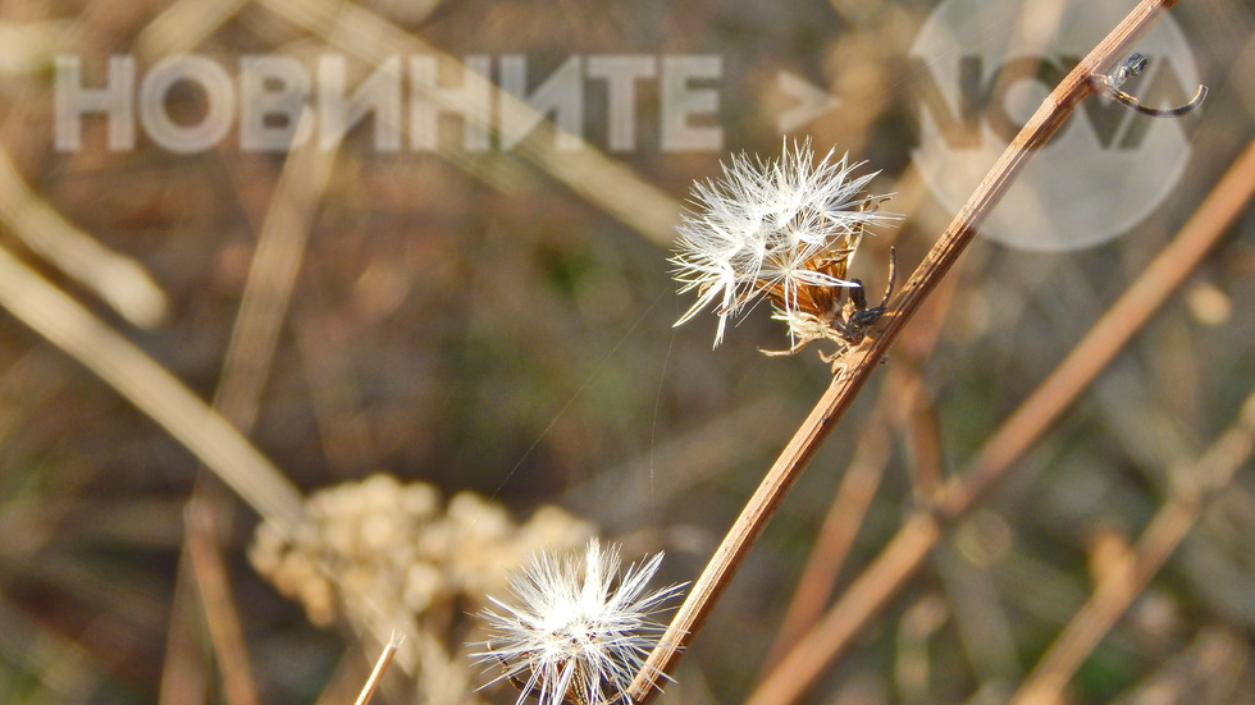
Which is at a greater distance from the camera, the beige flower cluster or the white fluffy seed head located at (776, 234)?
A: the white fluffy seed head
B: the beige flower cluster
B
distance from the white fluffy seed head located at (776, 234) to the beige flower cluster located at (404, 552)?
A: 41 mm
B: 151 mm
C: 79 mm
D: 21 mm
C
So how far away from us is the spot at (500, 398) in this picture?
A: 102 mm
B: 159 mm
B
